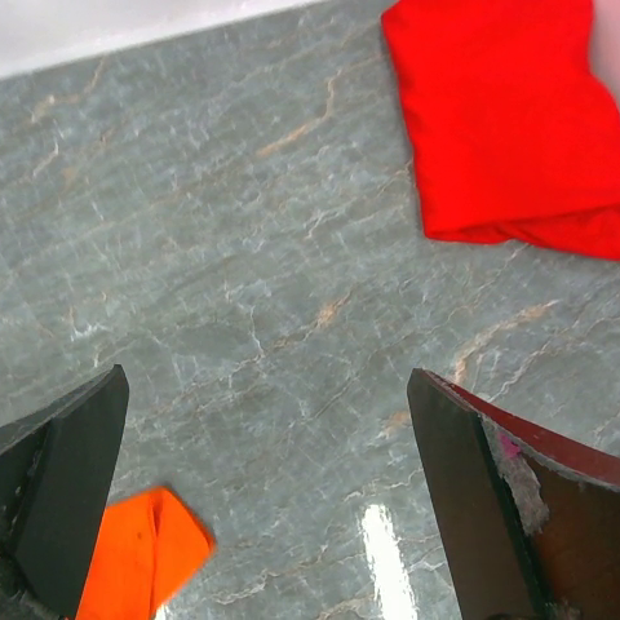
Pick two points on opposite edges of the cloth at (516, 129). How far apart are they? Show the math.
True span: about 19.0 cm
Endpoints: (413, 151), (618, 109)
Span in pixels = sqrt((618 - 413)^2 + (151 - 109)^2) = 209 px
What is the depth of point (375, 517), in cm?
36.6
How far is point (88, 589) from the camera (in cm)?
36.5
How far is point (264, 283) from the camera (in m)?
0.430
